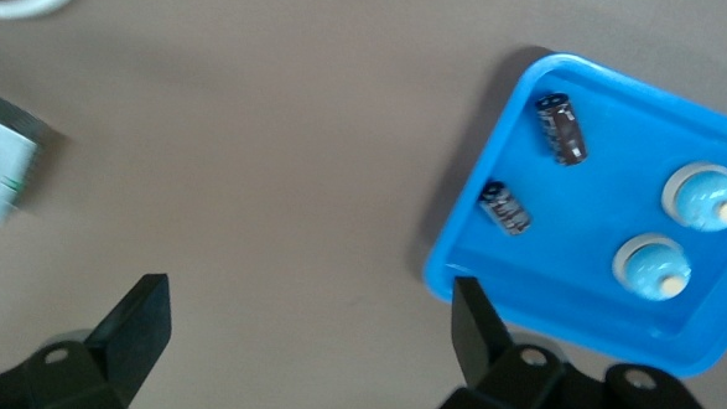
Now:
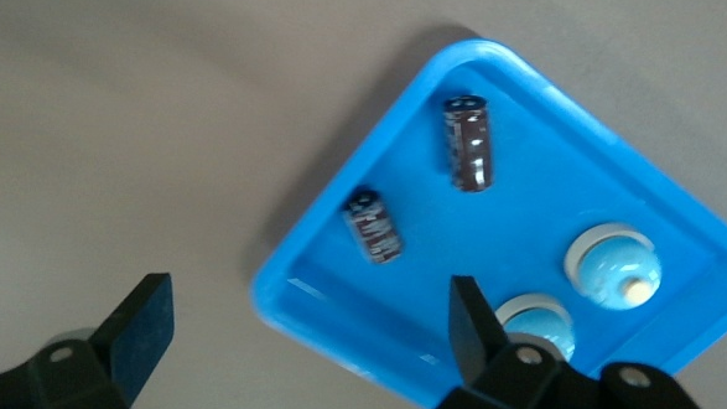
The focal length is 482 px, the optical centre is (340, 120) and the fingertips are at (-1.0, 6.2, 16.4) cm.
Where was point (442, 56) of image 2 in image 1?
[529, 72]
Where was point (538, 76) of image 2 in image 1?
[602, 68]
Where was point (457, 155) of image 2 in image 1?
[556, 140]
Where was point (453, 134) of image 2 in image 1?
[549, 125]
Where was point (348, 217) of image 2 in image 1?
[485, 205]
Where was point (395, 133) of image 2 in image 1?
[507, 135]
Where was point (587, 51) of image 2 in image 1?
[634, 39]
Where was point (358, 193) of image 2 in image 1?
[487, 186]
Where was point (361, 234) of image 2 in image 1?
[498, 215]
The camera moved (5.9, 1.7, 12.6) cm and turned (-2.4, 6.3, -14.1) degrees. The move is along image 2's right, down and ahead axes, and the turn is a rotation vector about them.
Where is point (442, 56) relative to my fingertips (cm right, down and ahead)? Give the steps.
Match in image 1: (529, 72)
Lens distortion: small
Corrected for the turn = (529, 72) rotated by (2.4, -6.3, 14.1) degrees = (479, 93)
Shift in x = 479 - 442 = 37 px
Pixels from centre = 479 - 340 = 139 px
Depth = (focal length · move right - pixels from centre · move ahead) / shift = (482 · 5.9 - 139 · 12.6) / 37 = (2843.8 - 1751.4) / 37 = 1092.4 / 37 = 29.5 cm
Right of the camera = (x - centre x) · depth / focal length = (442 - 340) · 29.5 / 482 = 6.2 cm
Down from the camera = (y - centre y) · depth / focal length = (56 - 120) · 29.5 / 482 = -3.9 cm
From the fingertips = (right, down, depth) - fingertips = (6.2, -3.9, 29.5) - (-1.0, 6.2, 16.4) = (7.2, -10.1, 13.1) cm
Is that point where the fingertips would close? no
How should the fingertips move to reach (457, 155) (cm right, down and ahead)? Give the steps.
Match in image 1: (556, 140)
Lens distortion: small
Corrected for the turn = (556, 140) rotated by (2.4, -6.3, 14.1) degrees = (487, 163)
Shift in x = 487 - 457 = 30 px
Pixels from centre = 487 - 340 = 147 px
Depth = (focal length · move right - pixels from centre · move ahead) / shift = (482 · 5.9 - 147 · 12.6) / 30 = (2843.8 - 1852.2) / 30 = 991.6 / 30 = 33.1 cm
Right of the camera = (x - centre x) · depth / focal length = (457 - 340) · 33.1 / 482 = 8.0 cm
Down from the camera = (y - centre y) · depth / focal length = (155 - 120) · 33.1 / 482 = 2.4 cm
From the fingertips = (right, down, depth) - fingertips = (8.0, 2.4, 33.1) - (-1.0, 6.2, 16.4) = (9.0, -3.8, 16.7) cm
Is that point where the fingertips would close? no
